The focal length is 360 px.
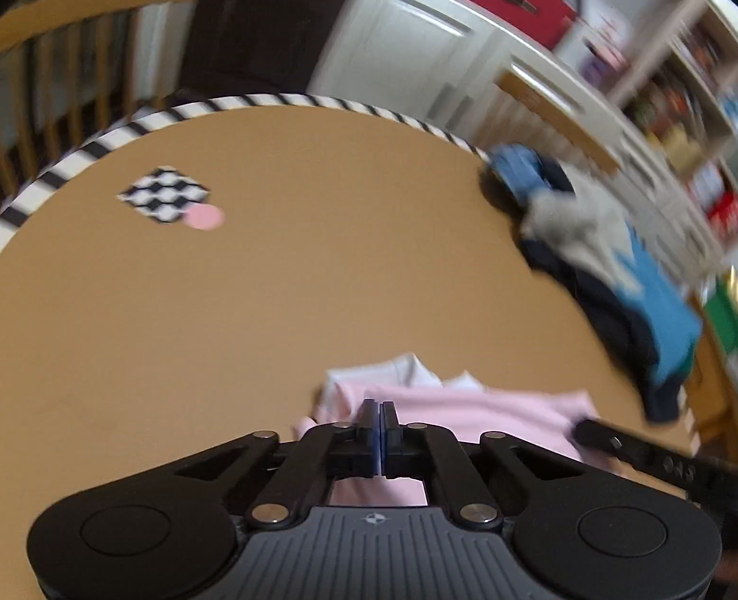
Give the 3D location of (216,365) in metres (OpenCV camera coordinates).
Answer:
(-0.077, 0.032, 0.167)

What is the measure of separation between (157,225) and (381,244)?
0.165 meters

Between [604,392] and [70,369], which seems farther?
[604,392]

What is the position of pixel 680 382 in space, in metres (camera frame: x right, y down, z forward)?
(0.437, 0.107, 0.348)

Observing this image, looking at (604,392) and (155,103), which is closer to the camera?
(604,392)

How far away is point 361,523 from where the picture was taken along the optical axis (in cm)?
5.5

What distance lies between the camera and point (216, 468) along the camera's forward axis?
0.075 meters

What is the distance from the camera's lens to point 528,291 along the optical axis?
13.26 inches

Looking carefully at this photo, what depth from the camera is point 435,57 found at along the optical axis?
2.963 feet

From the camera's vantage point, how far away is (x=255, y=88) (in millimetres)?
1536

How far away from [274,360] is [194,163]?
0.178 metres

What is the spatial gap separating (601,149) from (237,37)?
1683 mm

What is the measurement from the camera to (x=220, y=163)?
0.841 ft

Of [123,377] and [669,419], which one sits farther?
[669,419]

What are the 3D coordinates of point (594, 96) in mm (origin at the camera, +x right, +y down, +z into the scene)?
(687, -644, 808)

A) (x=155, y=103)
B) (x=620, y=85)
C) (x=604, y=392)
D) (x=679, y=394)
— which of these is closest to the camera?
(x=604, y=392)

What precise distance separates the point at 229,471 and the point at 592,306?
16.08 inches

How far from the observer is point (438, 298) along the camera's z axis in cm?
26.8

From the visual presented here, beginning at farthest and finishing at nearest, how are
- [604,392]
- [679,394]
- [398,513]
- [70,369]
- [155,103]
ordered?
[155,103] > [679,394] > [604,392] > [70,369] > [398,513]

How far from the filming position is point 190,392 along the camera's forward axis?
0.153 metres

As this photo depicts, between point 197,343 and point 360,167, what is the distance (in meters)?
0.241

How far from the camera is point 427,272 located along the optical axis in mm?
281

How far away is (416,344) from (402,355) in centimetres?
1.6
